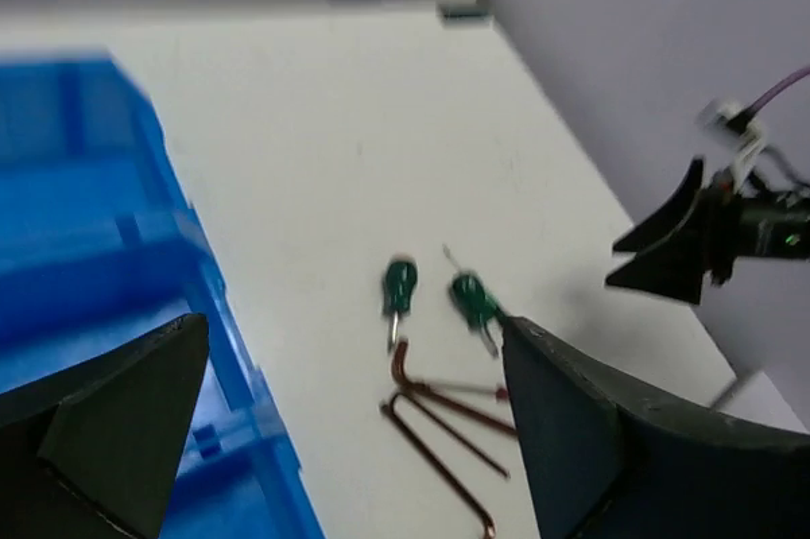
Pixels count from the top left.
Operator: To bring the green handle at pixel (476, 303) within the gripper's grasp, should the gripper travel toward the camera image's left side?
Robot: no
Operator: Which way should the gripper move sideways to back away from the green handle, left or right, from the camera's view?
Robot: left
